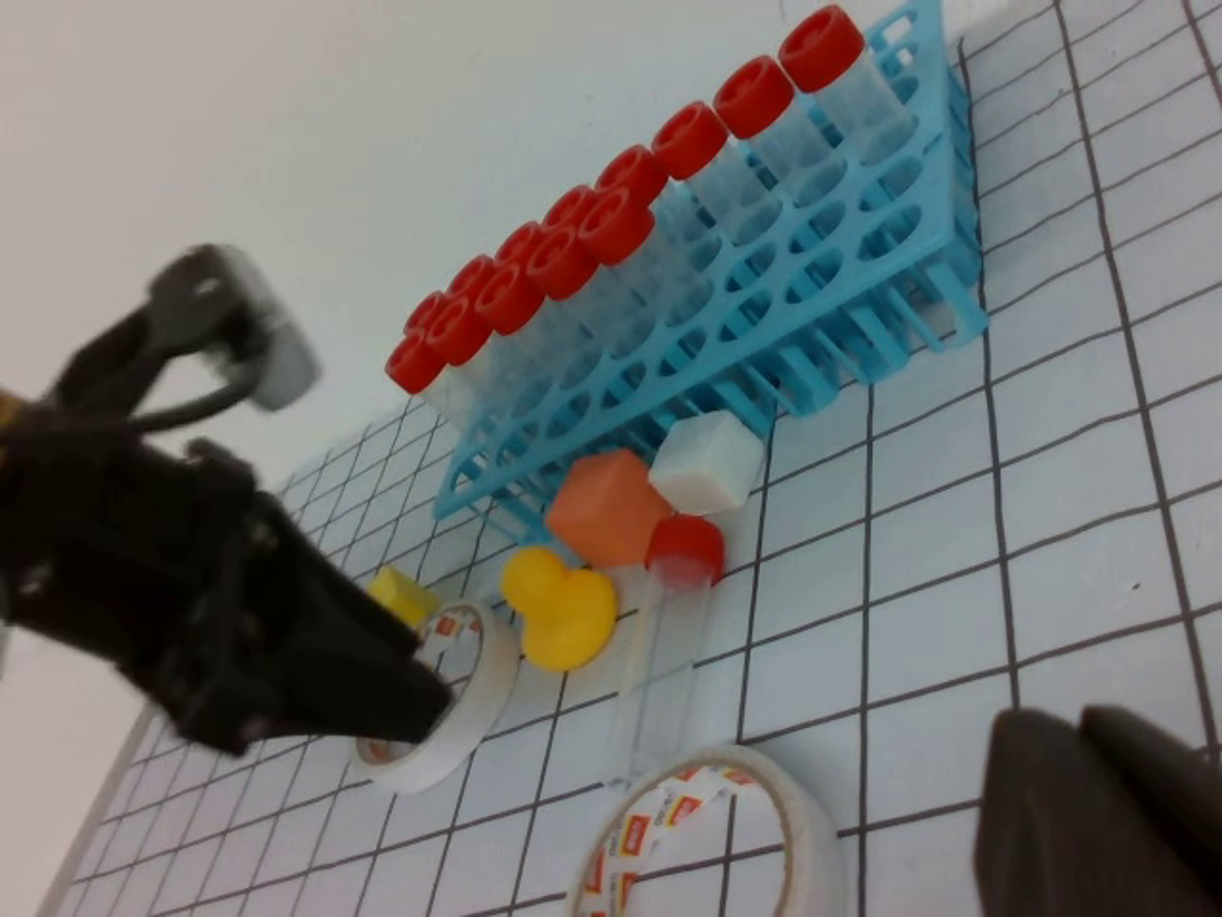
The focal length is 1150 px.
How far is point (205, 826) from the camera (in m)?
0.59
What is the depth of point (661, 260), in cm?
44.8
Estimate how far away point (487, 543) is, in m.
0.57
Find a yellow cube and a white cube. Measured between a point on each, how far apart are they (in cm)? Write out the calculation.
Yellow cube: pixel (403, 595), depth ≈ 54.2 cm
White cube: pixel (705, 465), depth ≈ 42.8 cm
Gap in the image plane ≈ 14.4 cm
Depth gap = 54.2 - 42.8 = 11.4 cm
Straight-line distance = √(gap in the image plane² + depth gap²) = √(14.4² + 11.4²) = 18.4 cm
